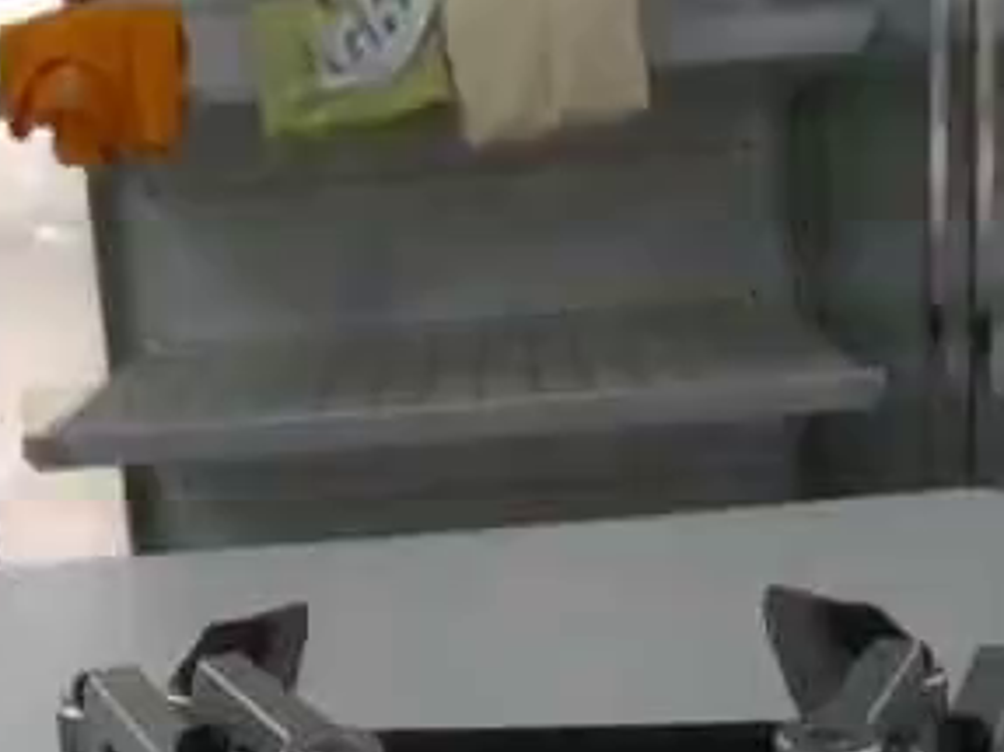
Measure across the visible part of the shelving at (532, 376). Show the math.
Real size ~ 88.0 cm
Edges: (55, 417), (846, 350)
Size in pixels = sqrt((846 - 55)**2 + (417 - 350)**2) = 794 px
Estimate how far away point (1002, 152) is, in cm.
152.4
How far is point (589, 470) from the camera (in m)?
1.56
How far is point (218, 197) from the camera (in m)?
1.50
